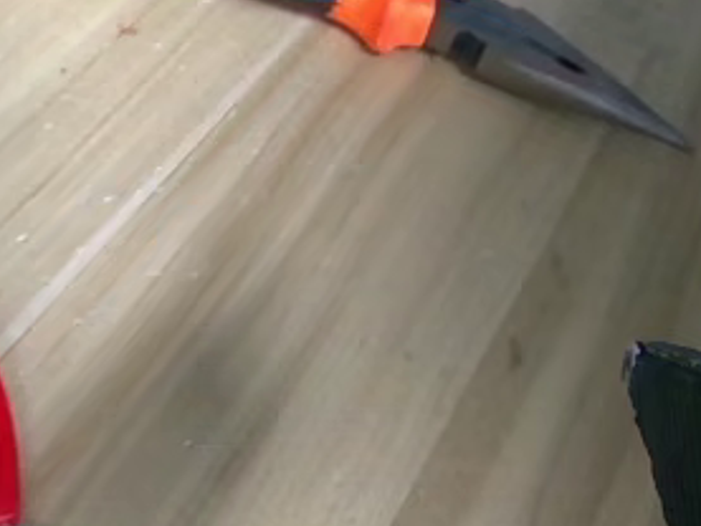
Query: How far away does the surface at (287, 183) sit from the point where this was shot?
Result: 0.231 m
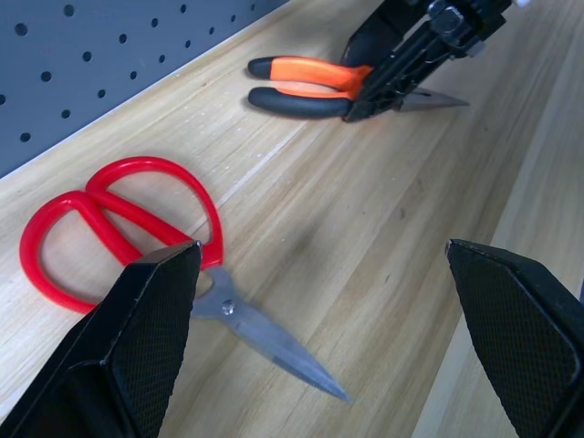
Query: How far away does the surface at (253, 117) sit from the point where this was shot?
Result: 0.238 m
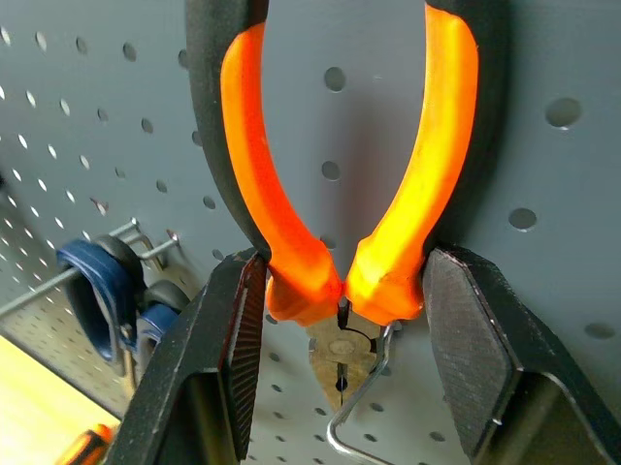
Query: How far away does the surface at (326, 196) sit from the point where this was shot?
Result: 0.114 m
